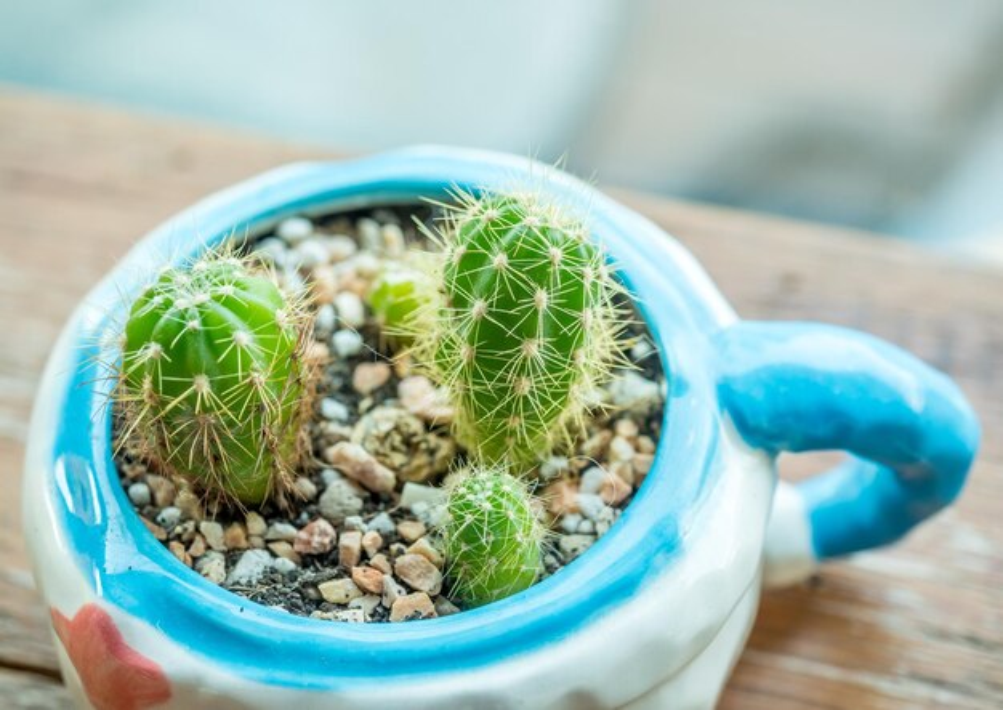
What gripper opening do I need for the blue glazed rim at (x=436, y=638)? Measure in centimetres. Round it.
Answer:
8cm
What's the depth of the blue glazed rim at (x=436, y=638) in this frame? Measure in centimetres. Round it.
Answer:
22cm
